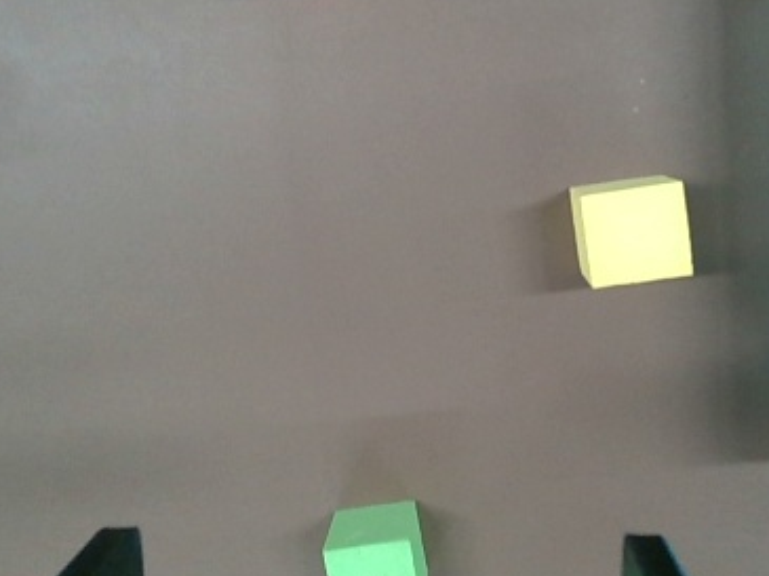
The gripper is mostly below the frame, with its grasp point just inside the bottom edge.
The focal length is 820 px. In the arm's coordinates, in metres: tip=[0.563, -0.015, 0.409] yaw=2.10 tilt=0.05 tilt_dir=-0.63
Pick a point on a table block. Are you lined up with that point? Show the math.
Table block: at (376, 545)
Going straight down, the gripper lands at: (449, 259)
Gap right in the image ≈ -0.050 m
Gap up in the image ≈ -0.187 m
Image right, in the arm's axes = (cos(yaw), sin(yaw)) = (cos(2.10), sin(2.10)) = (-0.505, 0.863)
Image up, in the arm's axes = (-sin(yaw), cos(yaw)) = (-0.863, -0.505)
Move = gap right × image right + gap up × image up = -0.050 × (-0.505, 0.863) + (-0.187) × (-0.863, -0.505) = (0.187, 0.051) m
Goal = tip + move = (0.563, -0.015) + (0.187, 0.051) = (0.750, 0.036) m
Length of the move = √(0.187² + 0.051²) = 0.194 m
Lined up (within 0.02 m)? 0.194 ≥ 0.02, so no
